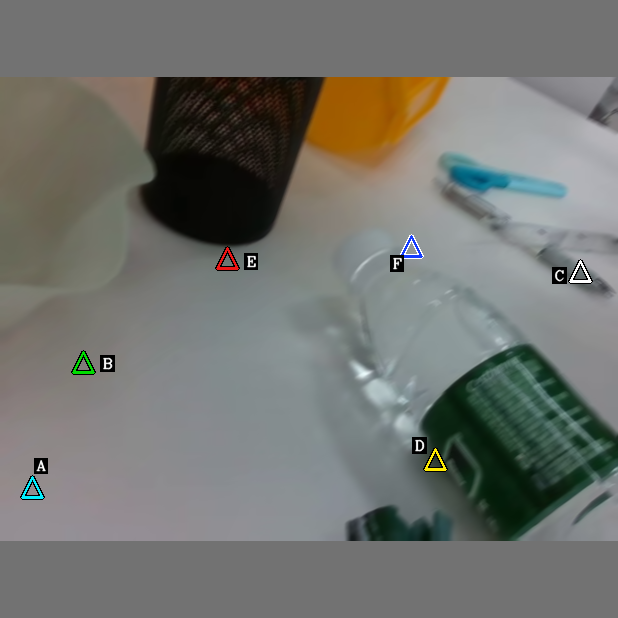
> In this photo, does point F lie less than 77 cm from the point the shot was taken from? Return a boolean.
true
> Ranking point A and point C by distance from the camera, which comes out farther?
point C
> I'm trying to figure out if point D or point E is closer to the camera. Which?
point D
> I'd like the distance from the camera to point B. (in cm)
about 23.8 cm
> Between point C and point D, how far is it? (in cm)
about 22.0 cm
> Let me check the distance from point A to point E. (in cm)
about 15.2 cm
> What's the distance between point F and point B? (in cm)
about 22.1 cm
